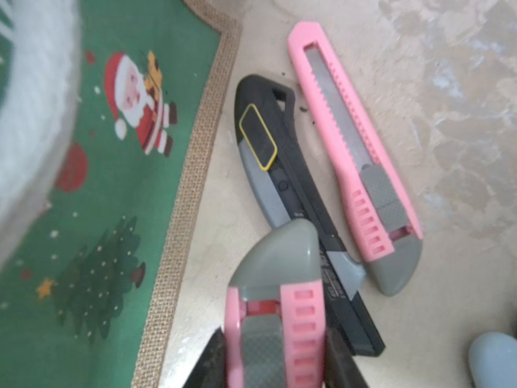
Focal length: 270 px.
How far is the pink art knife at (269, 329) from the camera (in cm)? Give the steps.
True span ~ 3.4 cm
Opposite edges: (223, 329), (325, 329)
Span in the image = 325 - 223 = 102 px
Depth = focal length * true span / span in the image = 270 * 3.4 / 102 = 9.0 cm
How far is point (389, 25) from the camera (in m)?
0.18
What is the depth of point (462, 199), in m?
0.15
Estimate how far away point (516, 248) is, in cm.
14.9
